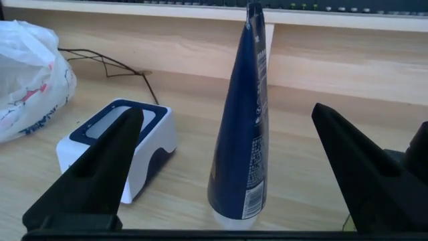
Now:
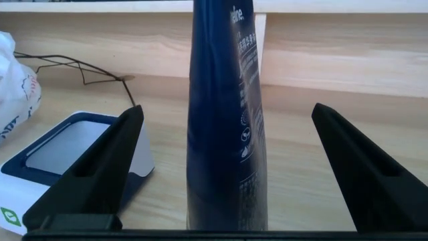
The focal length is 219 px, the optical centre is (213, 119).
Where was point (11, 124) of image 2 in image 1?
[54, 107]
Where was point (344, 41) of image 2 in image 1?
[342, 50]
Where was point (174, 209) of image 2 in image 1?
[194, 178]
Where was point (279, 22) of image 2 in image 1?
[286, 31]
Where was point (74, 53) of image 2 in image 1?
[98, 48]
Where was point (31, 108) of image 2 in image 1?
[68, 95]
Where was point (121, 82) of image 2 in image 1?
[141, 76]
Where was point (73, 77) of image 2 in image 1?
[96, 69]
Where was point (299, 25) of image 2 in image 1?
[303, 34]
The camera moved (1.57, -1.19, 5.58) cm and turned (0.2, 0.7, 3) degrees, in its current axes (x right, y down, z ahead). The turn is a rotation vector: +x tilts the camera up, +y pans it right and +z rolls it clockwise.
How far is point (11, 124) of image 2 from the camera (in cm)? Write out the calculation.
Match in image 1: (54, 107)
Lens distortion: small
With the camera's turn undone = (54, 107) rotated by (-0.2, -0.7, -3) degrees = (50, 116)
Disparity in x = 50 - 11 = 39 px
Pixels from centre = 50 - 213 = -163 px
Depth = (focal length · move right - pixels from centre · move ahead) / disparity = (219 · 1.57 - (-163) · 5.58) / 39 = (343.83 - (-909.54)) / 39 = 1253.37 / 39 = 32.1 cm
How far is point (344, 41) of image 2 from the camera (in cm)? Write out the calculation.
Match in image 1: (342, 50)
Lens distortion: small
With the camera's turn undone = (342, 50) rotated by (-0.2, -0.7, -3) degrees = (335, 45)
Disparity in x = 335 - 344 = -9 px, too small to triangulate
Estimated depth ≈ 38.1 cm
